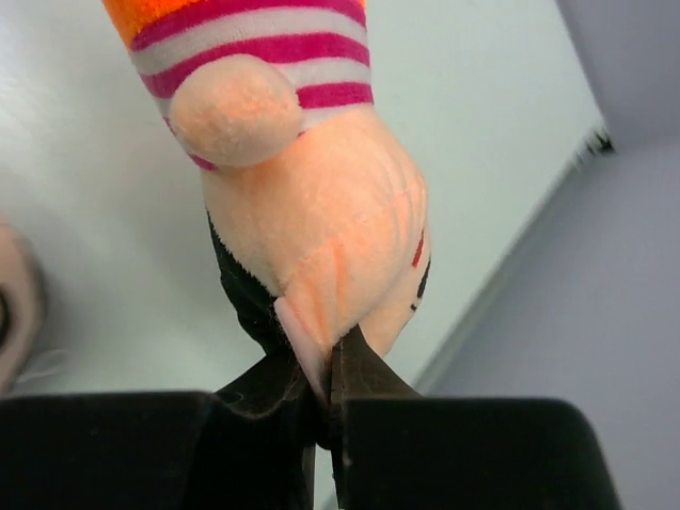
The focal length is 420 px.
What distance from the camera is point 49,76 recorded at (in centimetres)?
23.1

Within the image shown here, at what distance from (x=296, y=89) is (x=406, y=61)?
0.946ft

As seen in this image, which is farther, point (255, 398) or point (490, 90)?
point (490, 90)

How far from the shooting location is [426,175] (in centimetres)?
37.1

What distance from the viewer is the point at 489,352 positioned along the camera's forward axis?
42.2cm

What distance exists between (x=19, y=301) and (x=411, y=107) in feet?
1.008

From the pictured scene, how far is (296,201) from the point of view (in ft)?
0.356

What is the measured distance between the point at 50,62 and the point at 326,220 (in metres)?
0.221

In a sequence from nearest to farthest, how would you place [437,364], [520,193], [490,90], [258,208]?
[258,208] → [437,364] → [490,90] → [520,193]

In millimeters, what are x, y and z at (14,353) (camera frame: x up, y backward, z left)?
(-40, -169, 131)

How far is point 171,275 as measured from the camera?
266 mm

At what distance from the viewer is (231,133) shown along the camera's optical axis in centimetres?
9.6

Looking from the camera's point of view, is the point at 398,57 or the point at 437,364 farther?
the point at 437,364

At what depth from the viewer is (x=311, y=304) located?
10.7cm

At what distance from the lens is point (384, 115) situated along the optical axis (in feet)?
1.137

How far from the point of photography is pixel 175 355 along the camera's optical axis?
0.268 m

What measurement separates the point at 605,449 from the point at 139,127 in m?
0.390

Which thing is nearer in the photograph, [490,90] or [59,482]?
[59,482]

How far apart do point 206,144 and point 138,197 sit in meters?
0.183

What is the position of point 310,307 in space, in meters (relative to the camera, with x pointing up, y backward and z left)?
(-0.013, -0.107, 0.008)

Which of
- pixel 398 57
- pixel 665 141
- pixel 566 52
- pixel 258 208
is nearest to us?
pixel 258 208

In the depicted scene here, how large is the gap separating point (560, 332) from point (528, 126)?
0.708ft

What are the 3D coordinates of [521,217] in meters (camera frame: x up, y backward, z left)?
(0.040, -0.440, -0.190)
